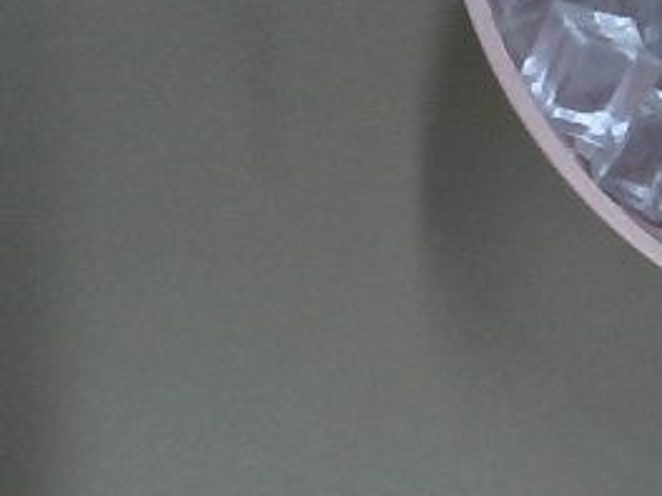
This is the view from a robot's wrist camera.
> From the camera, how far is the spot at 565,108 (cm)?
24.2
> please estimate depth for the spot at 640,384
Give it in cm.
31.5
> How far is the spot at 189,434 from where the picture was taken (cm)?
31.3
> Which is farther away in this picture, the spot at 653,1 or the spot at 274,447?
spot at 274,447
